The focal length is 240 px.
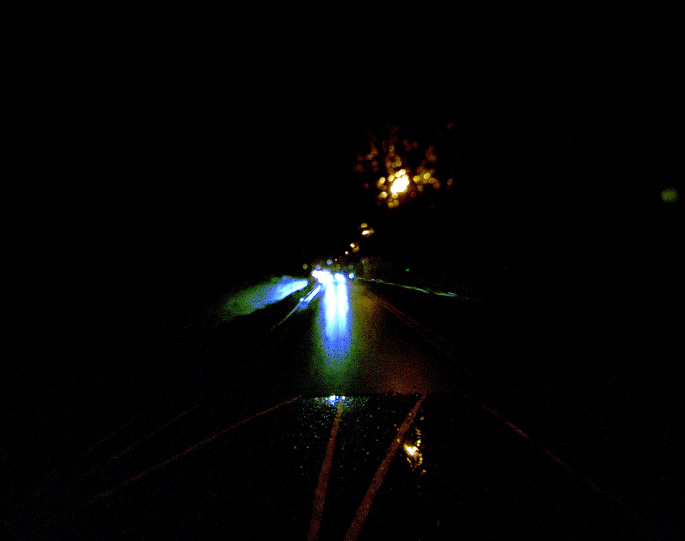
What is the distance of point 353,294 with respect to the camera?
16145 millimetres

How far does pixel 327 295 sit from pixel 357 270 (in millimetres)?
58341

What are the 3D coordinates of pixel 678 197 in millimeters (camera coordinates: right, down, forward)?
(7068, -1603, 5081)

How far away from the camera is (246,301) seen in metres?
7.96

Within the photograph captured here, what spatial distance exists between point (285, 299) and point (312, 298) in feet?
9.24

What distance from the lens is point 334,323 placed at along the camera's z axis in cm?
761

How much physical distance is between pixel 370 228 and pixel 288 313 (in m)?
12.8

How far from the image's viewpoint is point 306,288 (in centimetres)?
2169

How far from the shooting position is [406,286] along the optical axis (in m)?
20.6

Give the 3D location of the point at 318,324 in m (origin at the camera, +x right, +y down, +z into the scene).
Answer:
(-0.83, 1.65, 7.78)

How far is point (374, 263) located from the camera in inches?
1660

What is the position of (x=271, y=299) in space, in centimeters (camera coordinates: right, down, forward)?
(-322, 116, 1069)

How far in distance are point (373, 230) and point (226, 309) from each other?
1458cm

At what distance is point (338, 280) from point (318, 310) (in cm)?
2045

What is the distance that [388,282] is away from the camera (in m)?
26.8

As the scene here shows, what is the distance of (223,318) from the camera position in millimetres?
6261

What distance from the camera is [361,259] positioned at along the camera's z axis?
6717 cm
